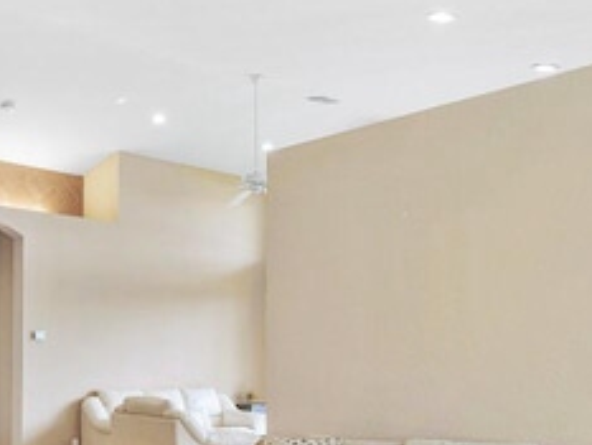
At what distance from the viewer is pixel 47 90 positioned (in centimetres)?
688

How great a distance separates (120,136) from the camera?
816 cm

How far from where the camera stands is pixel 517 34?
18.6ft

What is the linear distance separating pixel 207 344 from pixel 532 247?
5.93m

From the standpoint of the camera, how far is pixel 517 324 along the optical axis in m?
3.76

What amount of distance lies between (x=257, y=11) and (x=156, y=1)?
2.20ft

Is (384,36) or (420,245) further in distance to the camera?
(384,36)

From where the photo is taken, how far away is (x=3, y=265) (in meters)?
7.94

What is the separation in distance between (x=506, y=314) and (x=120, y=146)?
18.4 feet

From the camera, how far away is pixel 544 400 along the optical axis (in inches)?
142

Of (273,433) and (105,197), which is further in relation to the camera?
(105,197)

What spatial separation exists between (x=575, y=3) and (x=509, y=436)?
2.77m

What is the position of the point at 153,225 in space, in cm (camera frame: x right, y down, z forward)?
(-166, 4, 884)

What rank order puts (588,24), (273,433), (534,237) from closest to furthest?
(534,237) → (273,433) → (588,24)

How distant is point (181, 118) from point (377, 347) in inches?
170

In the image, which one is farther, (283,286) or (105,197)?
(105,197)

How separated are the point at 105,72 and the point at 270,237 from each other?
2811 mm

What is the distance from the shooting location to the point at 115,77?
22.5 ft

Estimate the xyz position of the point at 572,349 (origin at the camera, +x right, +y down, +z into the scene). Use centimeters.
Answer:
(117, 57, 358)

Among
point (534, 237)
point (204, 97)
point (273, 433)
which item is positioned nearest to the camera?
point (534, 237)

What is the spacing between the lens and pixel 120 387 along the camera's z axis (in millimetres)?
8281

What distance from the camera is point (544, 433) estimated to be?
3.59 meters

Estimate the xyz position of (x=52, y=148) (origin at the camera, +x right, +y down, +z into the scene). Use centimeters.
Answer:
(-261, -78, 811)
